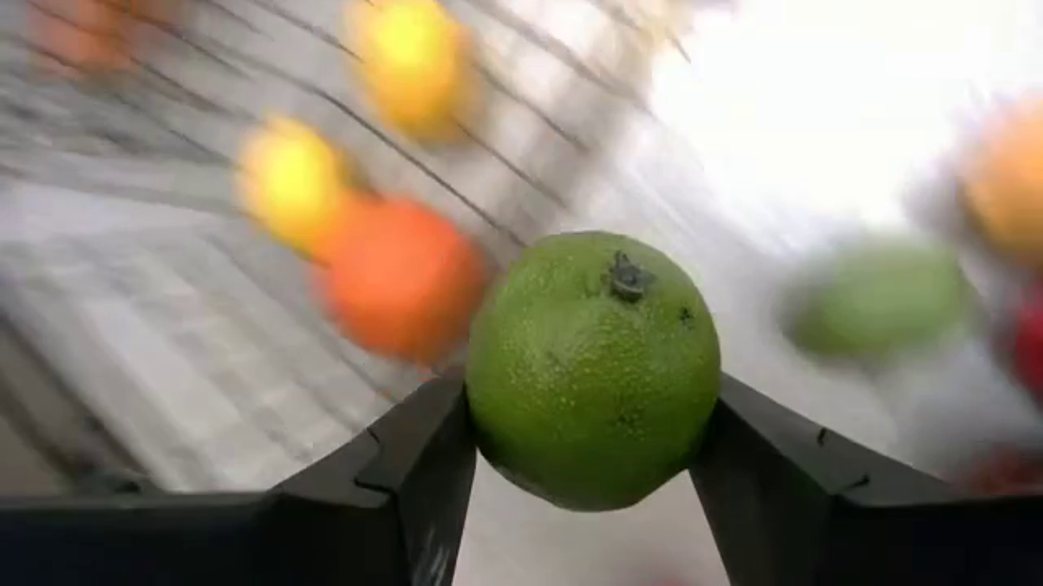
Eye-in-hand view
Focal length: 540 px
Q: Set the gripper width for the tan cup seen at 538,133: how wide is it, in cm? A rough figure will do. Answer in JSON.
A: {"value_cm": null}
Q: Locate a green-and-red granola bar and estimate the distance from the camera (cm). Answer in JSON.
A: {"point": null, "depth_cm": null}
